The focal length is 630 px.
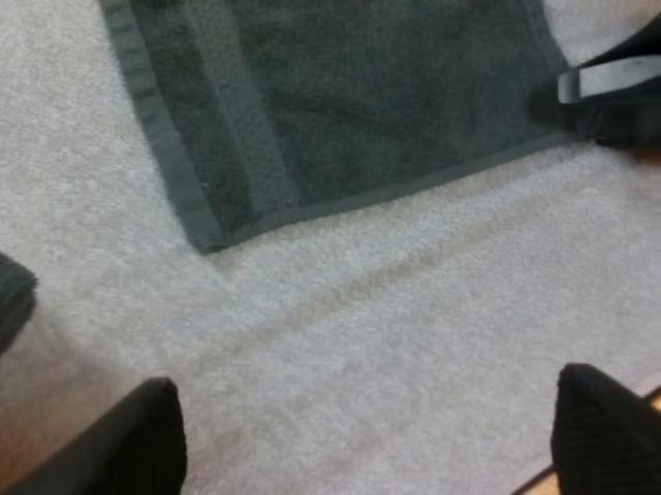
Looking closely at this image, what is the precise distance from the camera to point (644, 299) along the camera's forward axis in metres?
0.41

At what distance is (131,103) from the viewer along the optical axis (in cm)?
36.9

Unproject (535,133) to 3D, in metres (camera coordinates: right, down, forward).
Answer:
(0.128, -0.084, 0.421)

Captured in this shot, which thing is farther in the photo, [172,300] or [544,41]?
[544,41]

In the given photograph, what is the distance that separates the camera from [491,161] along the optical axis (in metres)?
0.41

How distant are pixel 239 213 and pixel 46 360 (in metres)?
0.13

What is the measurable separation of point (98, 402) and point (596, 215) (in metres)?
0.32

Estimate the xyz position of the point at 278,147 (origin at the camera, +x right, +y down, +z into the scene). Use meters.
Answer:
(-0.039, -0.067, 0.380)

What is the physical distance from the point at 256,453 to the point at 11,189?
19.5cm

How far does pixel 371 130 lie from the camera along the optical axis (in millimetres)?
395

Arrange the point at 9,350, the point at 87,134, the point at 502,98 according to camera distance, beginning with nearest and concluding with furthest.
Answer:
1. the point at 9,350
2. the point at 87,134
3. the point at 502,98

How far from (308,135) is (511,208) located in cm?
13.8

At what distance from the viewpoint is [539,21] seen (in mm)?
443

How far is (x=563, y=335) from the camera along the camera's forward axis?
39.1cm

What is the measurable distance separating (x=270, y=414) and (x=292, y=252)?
0.09 meters

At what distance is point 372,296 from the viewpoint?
1.217 feet

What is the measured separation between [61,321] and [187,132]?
0.417ft

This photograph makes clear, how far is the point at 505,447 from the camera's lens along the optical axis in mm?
366

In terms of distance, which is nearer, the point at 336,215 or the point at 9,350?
the point at 9,350

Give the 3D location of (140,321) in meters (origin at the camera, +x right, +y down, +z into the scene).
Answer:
(-0.109, 0.034, 0.341)

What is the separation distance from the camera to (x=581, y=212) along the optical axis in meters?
0.41

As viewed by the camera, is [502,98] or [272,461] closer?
[272,461]

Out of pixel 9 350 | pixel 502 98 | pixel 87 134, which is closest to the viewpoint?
pixel 9 350
